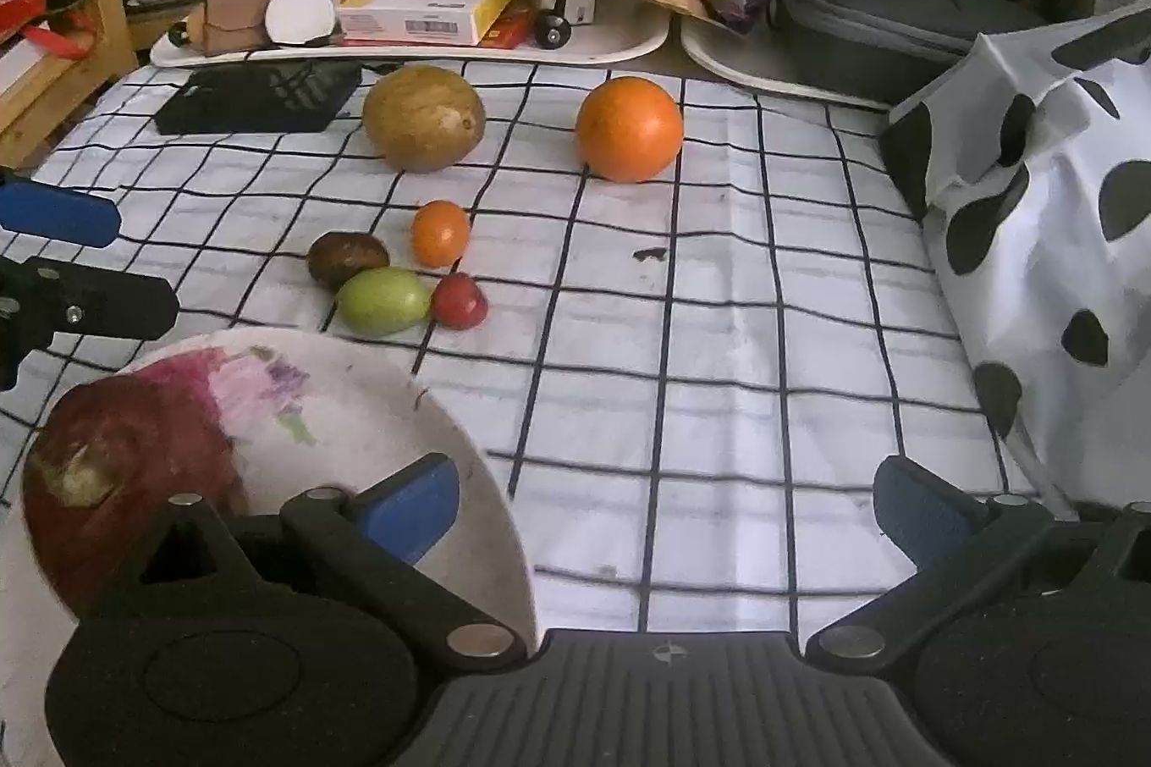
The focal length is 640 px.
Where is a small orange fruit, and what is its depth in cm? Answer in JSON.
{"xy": [631, 128], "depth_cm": 28.3}
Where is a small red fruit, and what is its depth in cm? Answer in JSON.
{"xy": [457, 300], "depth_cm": 23.3}
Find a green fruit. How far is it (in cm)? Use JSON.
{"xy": [382, 300], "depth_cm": 22.2}
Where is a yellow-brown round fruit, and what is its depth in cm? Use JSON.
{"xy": [424, 116], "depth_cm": 27.1}
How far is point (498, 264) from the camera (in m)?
0.268
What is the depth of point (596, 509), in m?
0.200
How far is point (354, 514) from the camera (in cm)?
8.9
